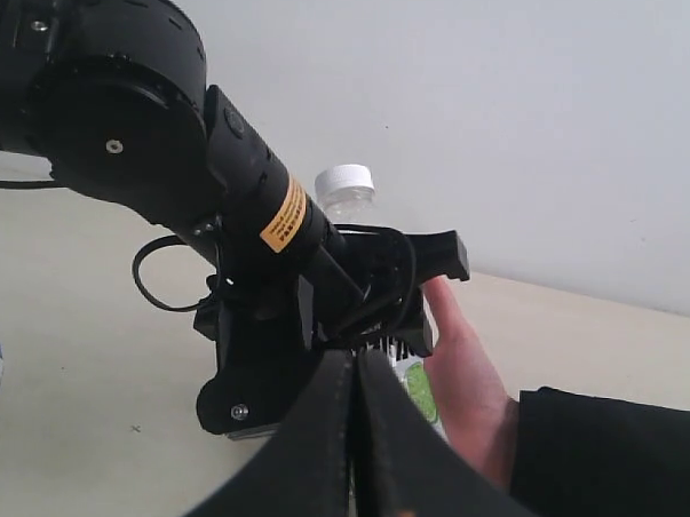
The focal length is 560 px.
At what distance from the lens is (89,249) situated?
71.4 cm

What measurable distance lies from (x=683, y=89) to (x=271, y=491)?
2.077ft

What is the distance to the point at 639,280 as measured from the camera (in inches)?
26.57

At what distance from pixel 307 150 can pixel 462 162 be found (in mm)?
205

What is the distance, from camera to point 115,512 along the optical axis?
38.8 centimetres

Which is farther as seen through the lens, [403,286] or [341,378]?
[403,286]

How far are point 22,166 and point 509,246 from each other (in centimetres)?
77.4

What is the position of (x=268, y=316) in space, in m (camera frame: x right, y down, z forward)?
(-0.039, 0.029, 0.287)

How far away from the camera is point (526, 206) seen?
677 millimetres

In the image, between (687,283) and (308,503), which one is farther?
(687,283)

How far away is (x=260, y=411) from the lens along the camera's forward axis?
10.43 inches

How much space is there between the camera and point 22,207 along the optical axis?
2.663ft

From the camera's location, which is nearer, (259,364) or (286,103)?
(259,364)

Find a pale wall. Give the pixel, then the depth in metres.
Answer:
[501, 97], 0.624 metres

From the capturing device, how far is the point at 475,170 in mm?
677

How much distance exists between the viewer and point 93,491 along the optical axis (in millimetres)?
401

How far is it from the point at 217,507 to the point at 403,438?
0.029 metres

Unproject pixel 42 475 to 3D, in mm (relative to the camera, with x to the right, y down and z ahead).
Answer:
(-213, 152, 410)

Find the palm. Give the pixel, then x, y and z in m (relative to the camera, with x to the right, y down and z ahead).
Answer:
[467,383], at (0.076, 0.078, 0.354)
